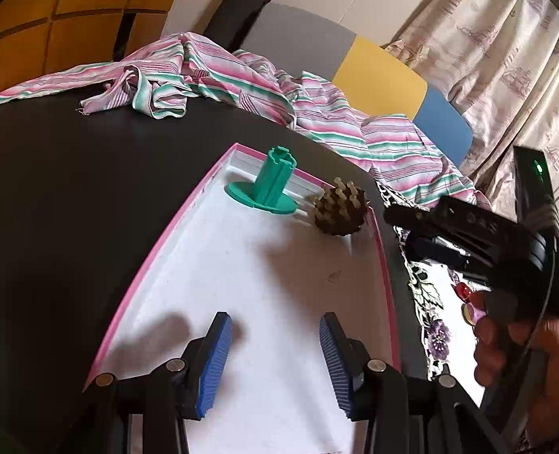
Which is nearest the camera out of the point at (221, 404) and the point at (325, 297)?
point at (221, 404)
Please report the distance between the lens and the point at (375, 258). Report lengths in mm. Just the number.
248
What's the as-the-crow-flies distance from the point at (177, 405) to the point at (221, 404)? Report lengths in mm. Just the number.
81
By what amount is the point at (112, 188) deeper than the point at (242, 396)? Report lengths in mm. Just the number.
69
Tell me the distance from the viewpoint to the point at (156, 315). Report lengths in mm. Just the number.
138
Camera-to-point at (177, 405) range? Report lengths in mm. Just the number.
54
